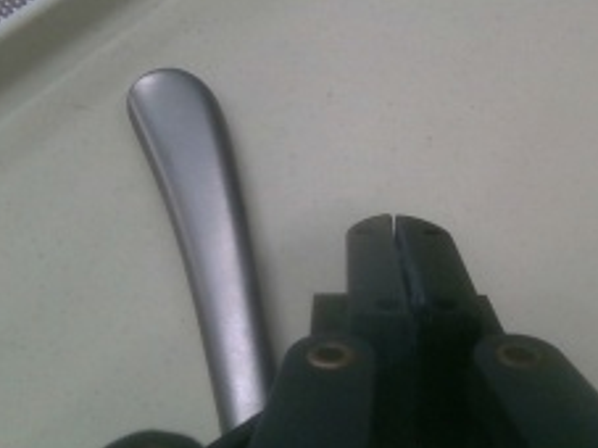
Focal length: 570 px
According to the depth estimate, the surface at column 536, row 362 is 3 inches from the camera.
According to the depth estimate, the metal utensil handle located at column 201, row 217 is 5 inches from the camera.
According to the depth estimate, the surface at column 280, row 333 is 4 inches from the camera.
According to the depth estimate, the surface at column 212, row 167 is 5 inches from the camera.
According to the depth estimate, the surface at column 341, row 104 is 5 inches from the camera.
